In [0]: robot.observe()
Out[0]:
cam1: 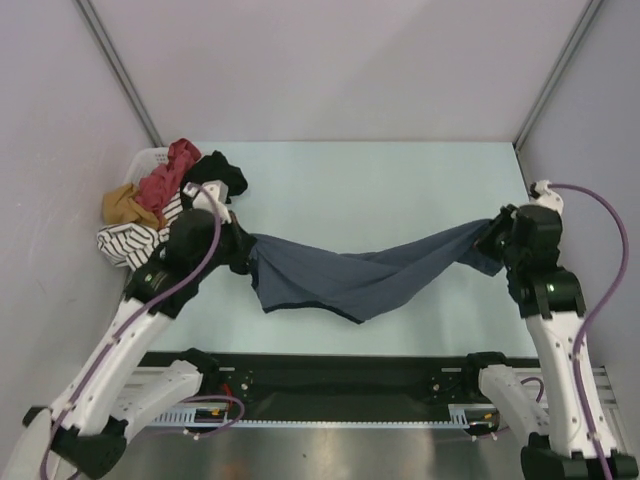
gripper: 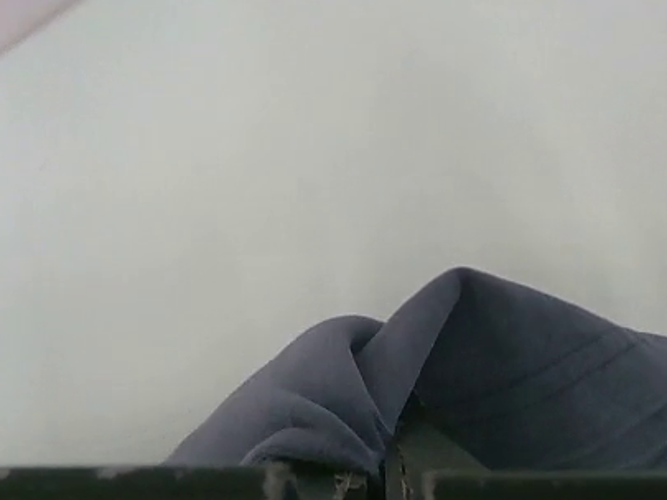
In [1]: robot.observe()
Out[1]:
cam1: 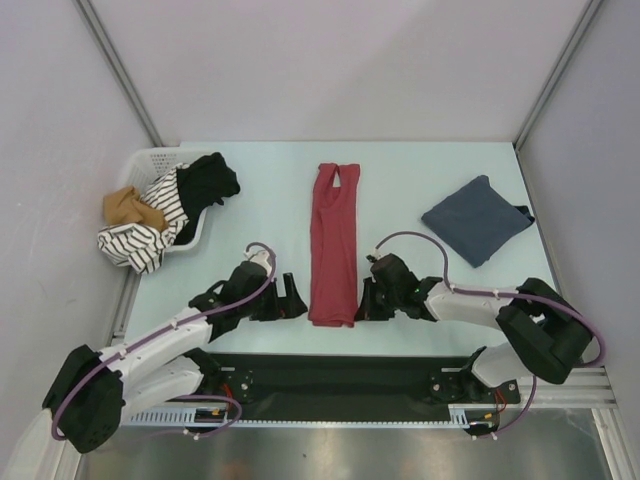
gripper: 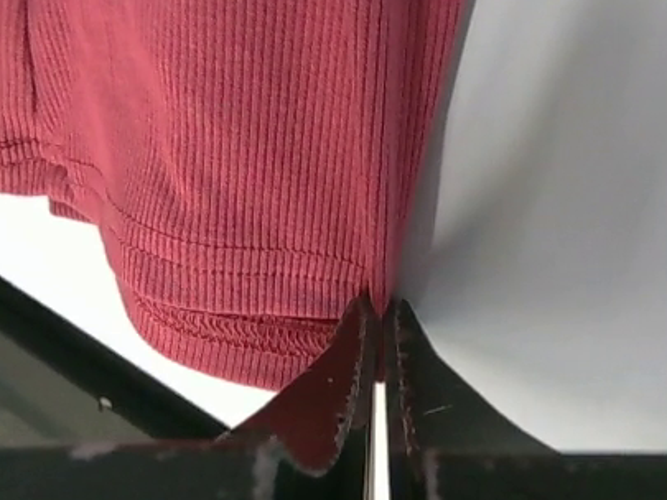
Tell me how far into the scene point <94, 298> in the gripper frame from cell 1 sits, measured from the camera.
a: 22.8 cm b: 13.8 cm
a: 22.8 cm
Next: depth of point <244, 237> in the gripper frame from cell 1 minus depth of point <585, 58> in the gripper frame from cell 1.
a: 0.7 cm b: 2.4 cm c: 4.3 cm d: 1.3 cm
c: 4.3 cm
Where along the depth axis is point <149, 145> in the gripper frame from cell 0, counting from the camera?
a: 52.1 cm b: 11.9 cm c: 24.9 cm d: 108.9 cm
a: 52.1 cm
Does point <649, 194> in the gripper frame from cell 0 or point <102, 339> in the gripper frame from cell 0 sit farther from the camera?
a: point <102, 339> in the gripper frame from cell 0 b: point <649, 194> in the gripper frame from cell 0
a: point <102, 339> in the gripper frame from cell 0
